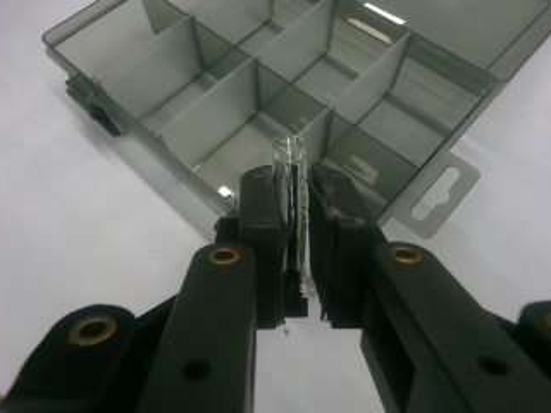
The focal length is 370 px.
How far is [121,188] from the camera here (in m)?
0.201

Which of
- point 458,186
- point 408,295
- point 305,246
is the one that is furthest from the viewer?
point 458,186

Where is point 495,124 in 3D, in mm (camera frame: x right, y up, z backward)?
(124, 46, -215)

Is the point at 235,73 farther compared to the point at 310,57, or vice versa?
the point at 310,57

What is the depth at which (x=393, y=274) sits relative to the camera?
0.225 feet

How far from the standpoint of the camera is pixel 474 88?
0.619ft

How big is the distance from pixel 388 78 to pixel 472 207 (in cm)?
8.2

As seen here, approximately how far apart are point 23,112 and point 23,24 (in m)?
0.083

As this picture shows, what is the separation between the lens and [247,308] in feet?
0.198

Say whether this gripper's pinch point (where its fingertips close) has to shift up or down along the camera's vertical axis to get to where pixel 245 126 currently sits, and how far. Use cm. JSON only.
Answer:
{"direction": "up", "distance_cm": 5.5}

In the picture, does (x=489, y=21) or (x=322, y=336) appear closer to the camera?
(x=322, y=336)

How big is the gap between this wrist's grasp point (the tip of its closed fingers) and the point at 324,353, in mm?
76

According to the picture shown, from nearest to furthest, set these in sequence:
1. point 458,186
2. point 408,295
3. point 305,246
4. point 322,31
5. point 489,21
point 408,295 → point 305,246 → point 458,186 → point 322,31 → point 489,21

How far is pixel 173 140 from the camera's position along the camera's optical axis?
17.6cm

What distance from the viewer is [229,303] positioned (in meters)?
0.061

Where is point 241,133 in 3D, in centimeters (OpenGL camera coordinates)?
(-2.0, 4.2, -21.6)

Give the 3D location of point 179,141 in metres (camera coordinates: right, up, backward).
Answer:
(-0.047, 0.032, -0.181)

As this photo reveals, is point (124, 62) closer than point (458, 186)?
No

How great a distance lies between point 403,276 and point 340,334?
0.108 metres

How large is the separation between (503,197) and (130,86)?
8.06 inches

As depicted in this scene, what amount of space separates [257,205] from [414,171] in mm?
101

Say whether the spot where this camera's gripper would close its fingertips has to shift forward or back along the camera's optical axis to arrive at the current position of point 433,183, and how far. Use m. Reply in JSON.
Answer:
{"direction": "forward", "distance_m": 0.047}

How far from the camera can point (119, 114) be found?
0.573 feet

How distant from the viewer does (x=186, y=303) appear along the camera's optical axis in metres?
0.061

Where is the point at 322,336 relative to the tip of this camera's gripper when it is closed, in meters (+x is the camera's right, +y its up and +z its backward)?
(0.015, -0.049, -0.053)

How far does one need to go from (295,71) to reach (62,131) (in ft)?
0.473

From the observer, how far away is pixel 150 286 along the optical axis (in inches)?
6.97
